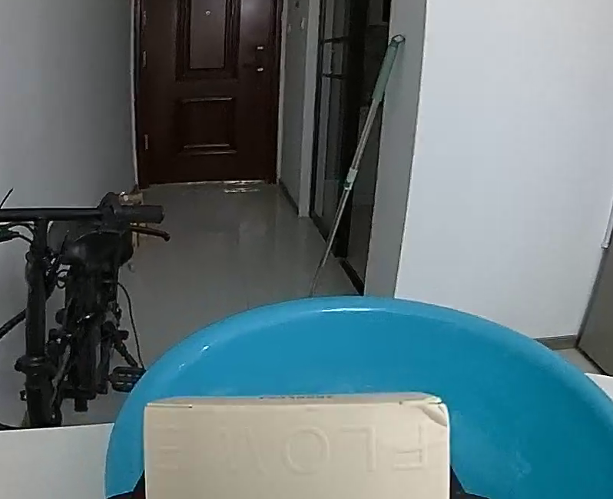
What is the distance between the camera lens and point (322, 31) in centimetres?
287.0

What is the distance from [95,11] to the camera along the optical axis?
2243mm

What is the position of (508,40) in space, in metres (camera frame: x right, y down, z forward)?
(0.643, -0.703, 1.331)

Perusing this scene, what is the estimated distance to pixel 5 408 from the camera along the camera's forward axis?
112.4 cm

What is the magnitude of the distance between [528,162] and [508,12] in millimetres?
527

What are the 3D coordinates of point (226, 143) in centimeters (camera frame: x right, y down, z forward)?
(-67.1, -92.3, 395.4)

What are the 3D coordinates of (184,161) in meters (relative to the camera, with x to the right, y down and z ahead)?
(-1.034, -0.781, 3.932)

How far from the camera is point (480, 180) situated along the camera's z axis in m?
1.506

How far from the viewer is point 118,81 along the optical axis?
3.034m

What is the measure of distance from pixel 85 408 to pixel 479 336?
3.985 feet

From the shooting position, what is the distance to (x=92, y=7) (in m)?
2.147

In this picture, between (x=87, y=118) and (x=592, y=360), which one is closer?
(x=592, y=360)

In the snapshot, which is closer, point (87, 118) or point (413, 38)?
point (413, 38)

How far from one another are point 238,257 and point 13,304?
4.904 ft

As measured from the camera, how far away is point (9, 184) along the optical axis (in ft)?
4.219

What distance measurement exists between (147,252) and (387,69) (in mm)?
1816

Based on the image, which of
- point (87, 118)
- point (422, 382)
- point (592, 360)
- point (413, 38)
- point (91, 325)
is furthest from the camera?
point (87, 118)

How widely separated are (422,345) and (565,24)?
1509 millimetres

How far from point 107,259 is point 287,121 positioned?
2644 mm

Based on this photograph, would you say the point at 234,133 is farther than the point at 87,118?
Yes

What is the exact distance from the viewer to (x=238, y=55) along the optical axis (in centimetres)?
368.8

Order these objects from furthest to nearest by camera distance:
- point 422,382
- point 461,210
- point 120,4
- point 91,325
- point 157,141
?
point 157,141, point 120,4, point 461,210, point 91,325, point 422,382

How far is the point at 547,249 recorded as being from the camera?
1.657 metres
